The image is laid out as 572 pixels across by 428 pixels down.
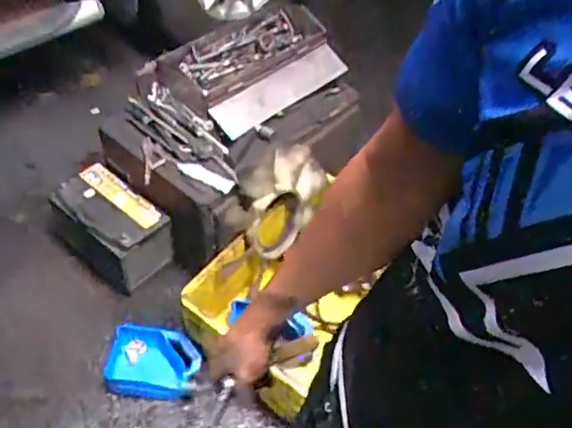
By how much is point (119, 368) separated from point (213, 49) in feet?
3.184

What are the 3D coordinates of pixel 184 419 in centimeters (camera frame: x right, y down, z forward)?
(-24.0, 48.7, 144.9)

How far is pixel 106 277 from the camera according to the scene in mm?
1635

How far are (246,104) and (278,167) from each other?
238 millimetres

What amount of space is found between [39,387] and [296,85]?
108.5 cm

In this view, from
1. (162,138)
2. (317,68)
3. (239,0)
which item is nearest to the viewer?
(162,138)

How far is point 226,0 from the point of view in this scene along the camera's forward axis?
2664 mm

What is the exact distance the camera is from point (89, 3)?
216.2 centimetres

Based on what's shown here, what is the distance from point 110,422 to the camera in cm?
145.6

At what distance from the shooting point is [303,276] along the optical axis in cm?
63.3

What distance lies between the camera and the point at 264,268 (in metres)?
1.620

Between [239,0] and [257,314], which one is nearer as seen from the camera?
[257,314]

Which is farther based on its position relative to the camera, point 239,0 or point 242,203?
point 239,0

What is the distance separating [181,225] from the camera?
165.6 centimetres

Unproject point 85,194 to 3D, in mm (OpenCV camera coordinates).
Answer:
(-544, -52, 1656)

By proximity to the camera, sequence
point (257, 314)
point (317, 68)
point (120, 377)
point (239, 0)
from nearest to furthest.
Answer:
point (257, 314), point (120, 377), point (317, 68), point (239, 0)

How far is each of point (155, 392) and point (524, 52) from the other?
1366 mm

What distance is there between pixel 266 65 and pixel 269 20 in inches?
10.32

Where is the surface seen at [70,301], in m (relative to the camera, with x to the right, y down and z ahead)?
(-0.568, 0.232, 1.609)

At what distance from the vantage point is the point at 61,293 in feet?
5.270

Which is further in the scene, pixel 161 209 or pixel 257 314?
pixel 161 209

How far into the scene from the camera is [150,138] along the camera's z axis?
1.599 m

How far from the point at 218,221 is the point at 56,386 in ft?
1.885
